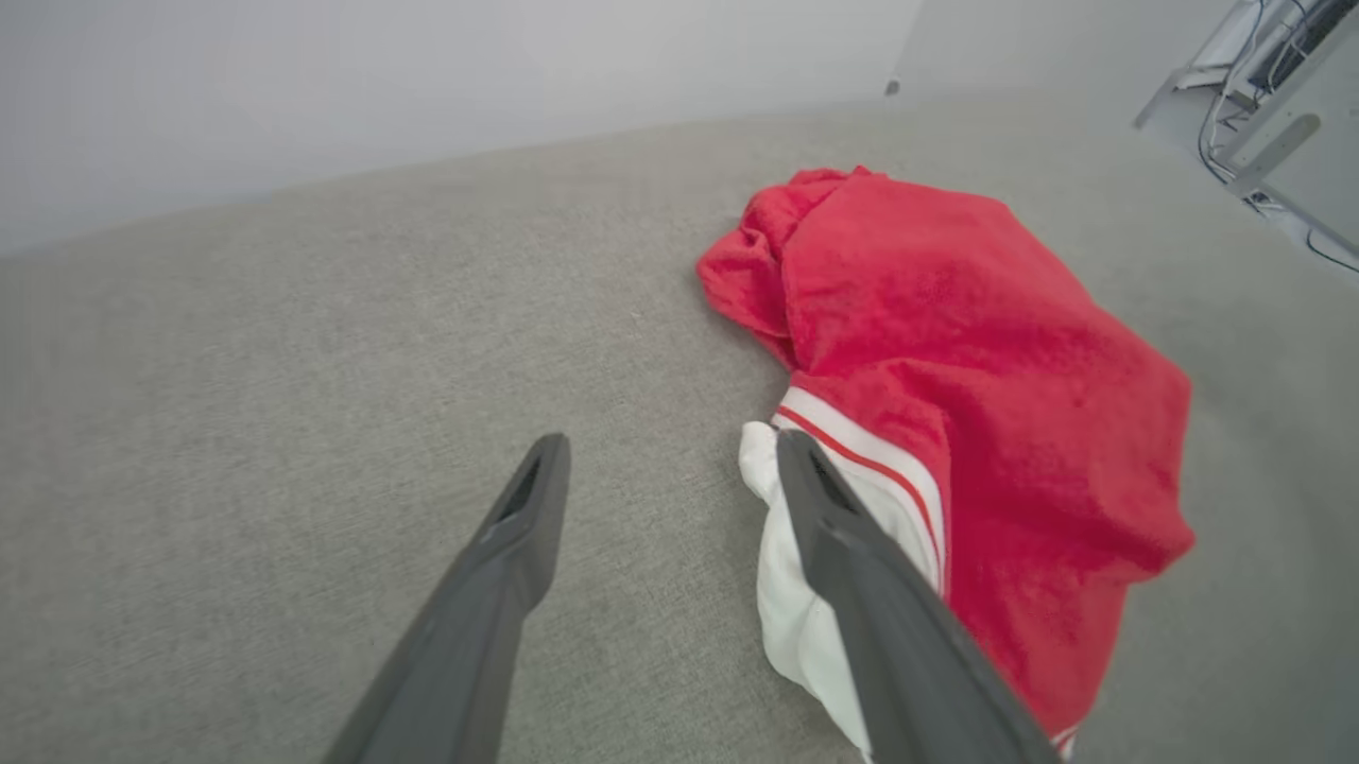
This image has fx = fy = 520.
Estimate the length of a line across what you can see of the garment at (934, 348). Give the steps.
Real span ≈ 22.4 cm
Edge pixels: (789, 184), (1138, 580)
Span in the image = √((1138 − 789)² + (580 − 184)²) = 528 px
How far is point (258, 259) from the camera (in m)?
0.262
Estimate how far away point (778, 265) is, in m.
0.243
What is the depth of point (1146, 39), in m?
0.957
